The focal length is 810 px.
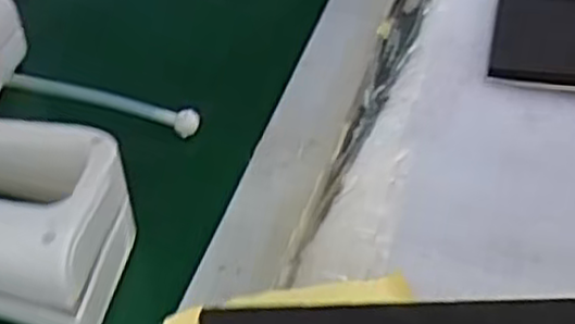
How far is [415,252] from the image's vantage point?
1.262ft

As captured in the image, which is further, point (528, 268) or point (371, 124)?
point (371, 124)

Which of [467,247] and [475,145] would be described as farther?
[475,145]

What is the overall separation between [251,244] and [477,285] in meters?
0.105

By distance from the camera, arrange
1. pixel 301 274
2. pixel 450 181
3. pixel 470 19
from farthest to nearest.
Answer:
pixel 470 19
pixel 450 181
pixel 301 274

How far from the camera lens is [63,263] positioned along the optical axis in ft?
1.033

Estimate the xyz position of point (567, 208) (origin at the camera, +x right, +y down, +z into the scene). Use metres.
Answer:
(0.137, 0.023, 0.414)

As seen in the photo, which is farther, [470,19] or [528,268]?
[470,19]

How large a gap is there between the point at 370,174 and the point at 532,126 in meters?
0.096

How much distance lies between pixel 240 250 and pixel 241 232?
0.040 ft

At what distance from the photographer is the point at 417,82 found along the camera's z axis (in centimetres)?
46.6

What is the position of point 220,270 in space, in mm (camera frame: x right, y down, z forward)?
(-31, 51, 375)

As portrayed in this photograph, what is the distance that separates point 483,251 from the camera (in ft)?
1.278

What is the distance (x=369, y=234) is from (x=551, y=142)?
0.117 meters

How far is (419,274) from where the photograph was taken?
376 mm

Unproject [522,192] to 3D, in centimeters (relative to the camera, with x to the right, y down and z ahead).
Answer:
(11.6, 1.6, 41.8)

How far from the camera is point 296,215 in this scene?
15.74 inches

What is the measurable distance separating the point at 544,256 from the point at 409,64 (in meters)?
0.144

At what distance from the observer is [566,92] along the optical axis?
46.3cm

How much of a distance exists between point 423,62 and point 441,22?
37 millimetres

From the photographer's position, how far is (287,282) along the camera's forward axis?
373 millimetres

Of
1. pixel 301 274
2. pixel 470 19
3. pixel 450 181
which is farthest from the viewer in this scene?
pixel 470 19

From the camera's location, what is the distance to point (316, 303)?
1.009 feet
